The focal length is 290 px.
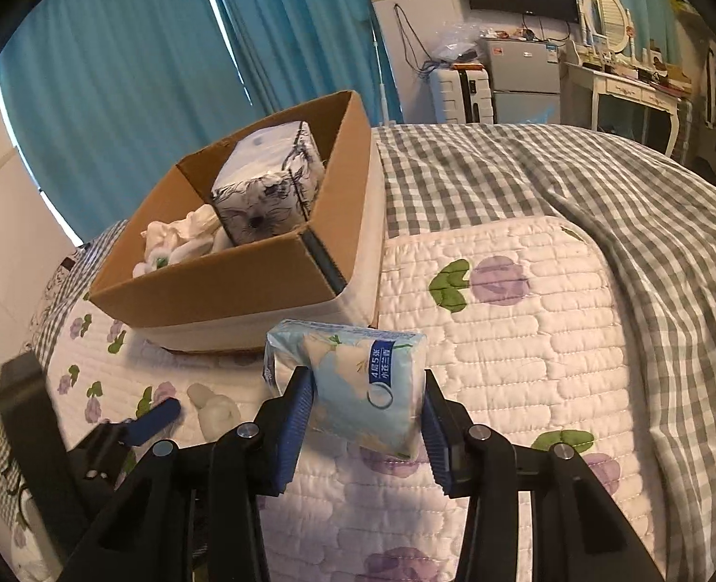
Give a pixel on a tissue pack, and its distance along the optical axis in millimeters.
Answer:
[352, 385], 102 millimeters

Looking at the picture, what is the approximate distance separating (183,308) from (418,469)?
16.4cm

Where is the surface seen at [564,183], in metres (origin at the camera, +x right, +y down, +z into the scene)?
(0.212, -0.113, 0.232)

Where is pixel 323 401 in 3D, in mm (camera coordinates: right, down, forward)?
(-14, 44, 111)

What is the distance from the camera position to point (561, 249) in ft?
0.62

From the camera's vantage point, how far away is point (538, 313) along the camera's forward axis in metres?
0.17

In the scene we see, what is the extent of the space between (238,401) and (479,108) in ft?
5.21

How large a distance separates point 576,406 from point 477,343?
0.256 feet

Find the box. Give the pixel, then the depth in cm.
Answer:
(231,284), 13.1 cm

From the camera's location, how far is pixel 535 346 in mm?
158

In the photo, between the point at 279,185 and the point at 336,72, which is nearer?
the point at 279,185

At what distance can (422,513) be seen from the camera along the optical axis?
0.12m

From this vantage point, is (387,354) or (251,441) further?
(387,354)

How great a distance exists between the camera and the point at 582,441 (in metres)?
0.12

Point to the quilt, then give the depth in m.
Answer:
[506,360], 0.160 m

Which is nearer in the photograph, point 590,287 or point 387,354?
point 387,354

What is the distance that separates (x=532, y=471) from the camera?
0.190ft

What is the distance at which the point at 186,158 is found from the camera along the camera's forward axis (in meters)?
0.26

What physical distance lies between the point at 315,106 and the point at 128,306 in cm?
22.1

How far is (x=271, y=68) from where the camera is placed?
1.50 metres
